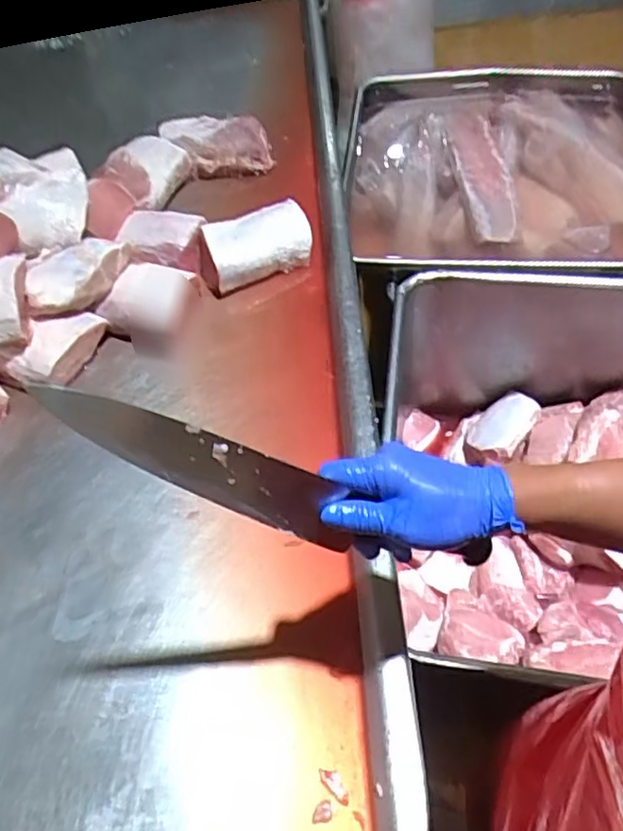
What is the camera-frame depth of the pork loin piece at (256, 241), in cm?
97.0
